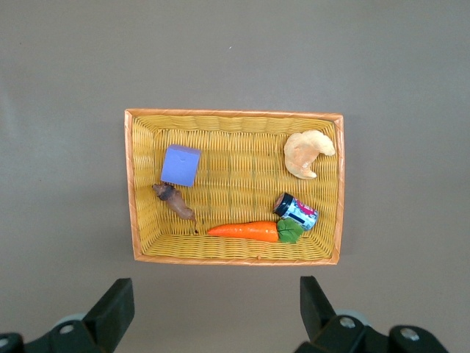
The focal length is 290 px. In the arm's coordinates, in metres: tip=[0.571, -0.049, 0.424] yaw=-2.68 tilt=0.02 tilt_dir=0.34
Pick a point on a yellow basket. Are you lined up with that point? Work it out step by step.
Yellow basket: at (242, 176)
Going straight down, the gripper lands at: (233, 183)
Offset right in the picture ≈ 0.020 m
Offset up in the picture ≈ 0.013 m
Picture right, in the arm's axes = (cos(yaw), sin(yaw)) = (cos(-2.68), sin(-2.68)) = (-0.895, -0.445)
Picture up, in the arm's axes = (-sin(yaw), cos(yaw)) = (0.445, -0.895)
Move = offset right × picture right + offset up × picture up = 0.020 × (-0.895, -0.445) + 0.013 × (0.445, -0.895) = (-0.012, -0.021) m
Target = tip + move = (0.571, -0.049) + (-0.012, -0.021) = (0.559, -0.070) m
Distance to move = √((-0.012)² + (-0.021)²) = 0.024 m
Lined up (within 0.02 m)? 0.024 ≥ 0.02, so no
